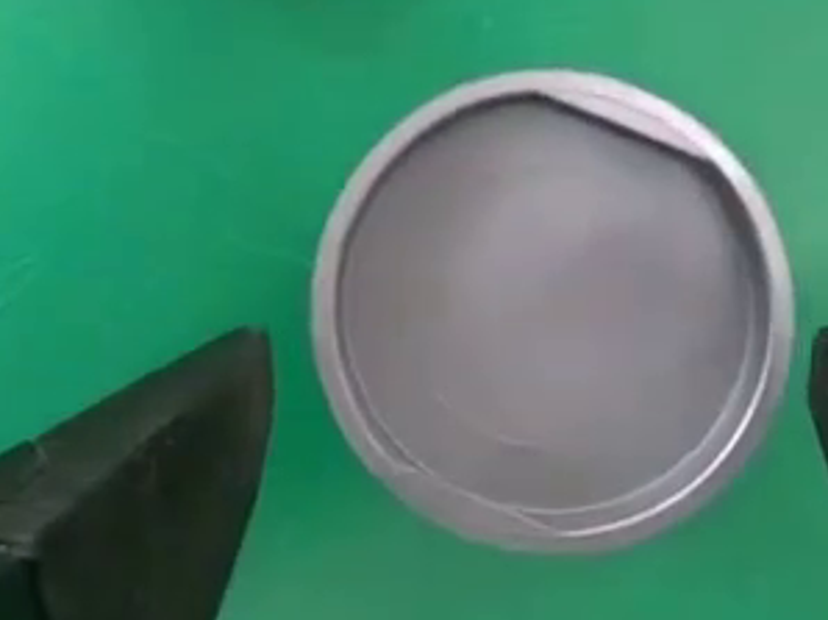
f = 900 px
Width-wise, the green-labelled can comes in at 2.5 inches.
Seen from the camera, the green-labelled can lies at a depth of 4.8 inches.
